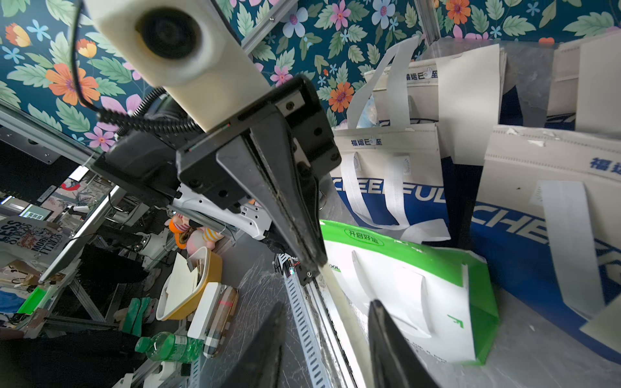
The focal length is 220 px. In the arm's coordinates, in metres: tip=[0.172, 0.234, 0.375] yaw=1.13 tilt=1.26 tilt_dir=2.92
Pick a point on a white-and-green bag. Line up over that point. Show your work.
White-and-green bag: pixel (419, 285)
Spot straight below the gripper: (458, 375)
Error right in the picture ≈ 0.018 m (as if seen from straight overhead; perspective puts the point's pixel left of the landing spot)
Error up in the picture ≈ 0.051 m
Picture right, in the arm's axes = (cos(yaw), sin(yaw)) = (cos(1.13), sin(1.13)) = (0.427, 0.904)
Picture up, in the arm's axes = (-sin(yaw), cos(yaw)) = (-0.904, 0.427)
Move = error right · picture right + error up · picture up = 0.018 · (0.427, 0.904) + 0.051 · (-0.904, 0.427) = (-0.038, 0.038) m
Target = tip + move = (0.172, 0.234) + (-0.038, 0.038) = (0.134, 0.272) m
Length of the move = √((-0.038)² + 0.038²) = 0.054 m
Already lined up (within 0.02 m)? 0.054 ≥ 0.02, so no
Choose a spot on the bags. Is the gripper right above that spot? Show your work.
Bags: pixel (471, 100)
Spot straight below the gripper: (458, 375)
Error right in the picture ≈ 0.138 m
Error up in the picture ≈ 0.233 m
Picture right, in the arm's axes = (cos(yaw), sin(yaw)) = (cos(1.13), sin(1.13)) = (0.427, 0.904)
Picture up, in the arm's axes = (-sin(yaw), cos(yaw)) = (-0.904, 0.427)
Move = error right · picture right + error up · picture up = 0.138 · (0.427, 0.904) + 0.233 · (-0.904, 0.427) = (-0.152, 0.224) m
Target = tip + move = (0.172, 0.234) + (-0.152, 0.224) = (0.020, 0.458) m
Length of the move = √((-0.152)² + 0.224²) = 0.271 m
Lined up (within 0.02 m)? 0.271 ≥ 0.02, so no
